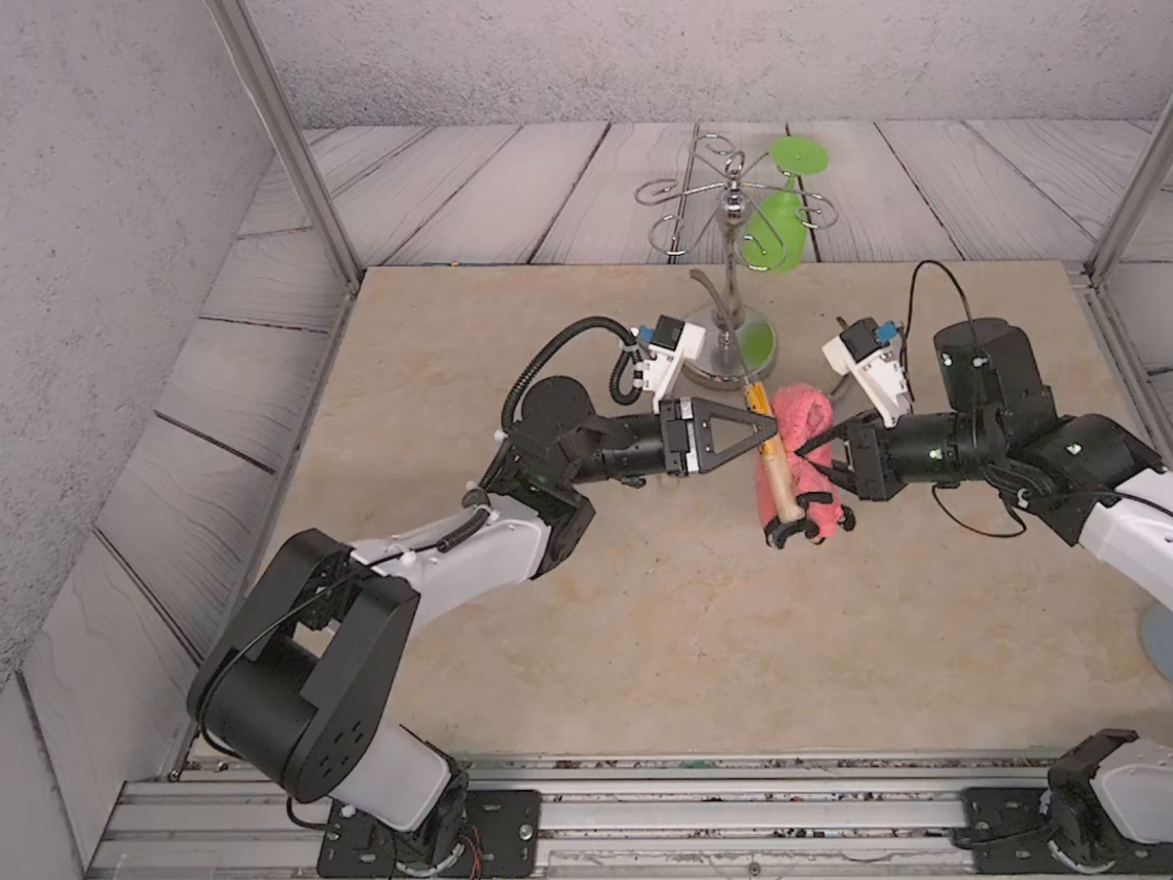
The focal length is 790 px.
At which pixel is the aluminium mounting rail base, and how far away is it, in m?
(460, 839), 0.735 m
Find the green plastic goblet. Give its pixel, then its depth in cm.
(780, 217), 100.5 cm
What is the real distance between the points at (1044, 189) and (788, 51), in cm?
45.6
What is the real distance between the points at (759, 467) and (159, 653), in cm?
66.0
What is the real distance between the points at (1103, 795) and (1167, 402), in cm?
66.0
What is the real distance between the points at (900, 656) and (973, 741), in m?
0.10
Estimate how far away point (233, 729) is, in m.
0.45
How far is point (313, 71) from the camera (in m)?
1.02
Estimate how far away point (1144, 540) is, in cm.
49.5
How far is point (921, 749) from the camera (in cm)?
80.7
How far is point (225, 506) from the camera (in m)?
0.95
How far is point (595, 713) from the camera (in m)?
0.82
